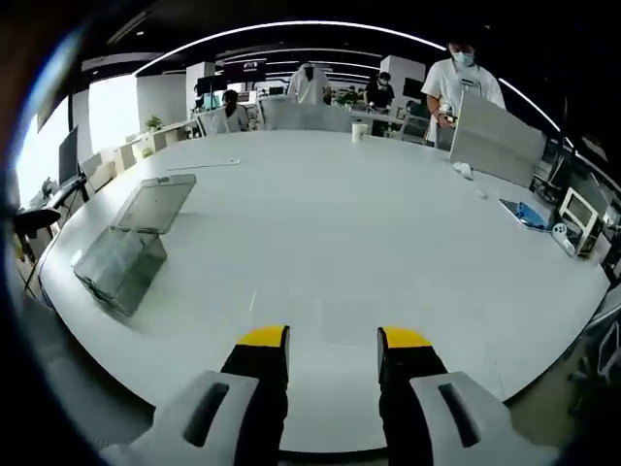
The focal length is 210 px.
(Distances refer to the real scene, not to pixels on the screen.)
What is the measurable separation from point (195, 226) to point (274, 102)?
1834mm

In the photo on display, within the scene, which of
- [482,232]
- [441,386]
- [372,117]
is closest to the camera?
[441,386]

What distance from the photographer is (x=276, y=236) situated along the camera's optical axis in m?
0.279

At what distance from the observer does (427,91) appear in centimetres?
98.6

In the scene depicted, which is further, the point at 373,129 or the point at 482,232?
the point at 373,129

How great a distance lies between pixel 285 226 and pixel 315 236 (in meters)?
0.050

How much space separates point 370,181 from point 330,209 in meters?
0.171

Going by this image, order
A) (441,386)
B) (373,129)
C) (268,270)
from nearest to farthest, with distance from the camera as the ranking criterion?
(441,386), (268,270), (373,129)

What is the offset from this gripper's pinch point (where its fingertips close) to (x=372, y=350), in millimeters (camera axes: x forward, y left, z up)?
(32, -30, -46)

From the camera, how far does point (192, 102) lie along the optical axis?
13.136ft

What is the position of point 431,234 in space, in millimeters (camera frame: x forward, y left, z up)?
(308, -174, 4)

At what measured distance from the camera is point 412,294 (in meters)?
0.212

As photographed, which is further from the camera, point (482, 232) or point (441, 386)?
point (482, 232)

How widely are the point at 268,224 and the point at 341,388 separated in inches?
9.49

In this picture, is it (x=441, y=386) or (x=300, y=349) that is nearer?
(x=441, y=386)

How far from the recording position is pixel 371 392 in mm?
128

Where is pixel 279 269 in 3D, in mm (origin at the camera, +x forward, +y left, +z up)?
(232, 53, -38)

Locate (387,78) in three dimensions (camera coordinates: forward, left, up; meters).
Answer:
(2.973, -1.204, 3.102)

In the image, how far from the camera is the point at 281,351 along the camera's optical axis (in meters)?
0.079

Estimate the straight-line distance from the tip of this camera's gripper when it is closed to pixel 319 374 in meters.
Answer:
0.061

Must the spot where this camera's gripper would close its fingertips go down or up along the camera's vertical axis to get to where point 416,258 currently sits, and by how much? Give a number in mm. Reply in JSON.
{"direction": "up", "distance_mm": 26}

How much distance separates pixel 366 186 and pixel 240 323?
0.366 m

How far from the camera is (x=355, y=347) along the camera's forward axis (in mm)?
163

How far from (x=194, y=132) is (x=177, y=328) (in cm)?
457.5

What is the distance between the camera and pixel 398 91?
409.5cm

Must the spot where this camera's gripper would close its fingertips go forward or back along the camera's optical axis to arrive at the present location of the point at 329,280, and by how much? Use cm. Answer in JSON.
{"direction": "forward", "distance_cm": 9.6}

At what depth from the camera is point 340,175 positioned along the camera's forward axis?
0.478 metres
